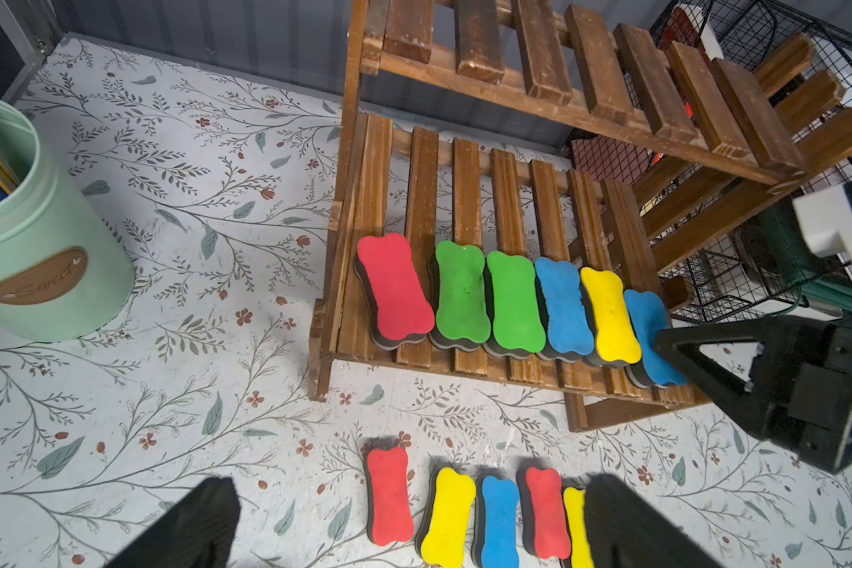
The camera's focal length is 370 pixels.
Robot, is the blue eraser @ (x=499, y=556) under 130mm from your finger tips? nope
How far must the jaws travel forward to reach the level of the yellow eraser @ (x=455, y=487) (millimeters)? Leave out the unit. 161
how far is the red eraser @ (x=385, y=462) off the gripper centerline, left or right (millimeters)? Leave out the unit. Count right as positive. -18
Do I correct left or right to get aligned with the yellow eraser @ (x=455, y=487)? right
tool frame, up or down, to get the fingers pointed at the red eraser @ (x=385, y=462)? down
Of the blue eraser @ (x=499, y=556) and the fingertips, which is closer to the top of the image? the fingertips
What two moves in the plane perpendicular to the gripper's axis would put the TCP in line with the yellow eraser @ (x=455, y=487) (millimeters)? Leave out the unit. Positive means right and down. [46, 219]
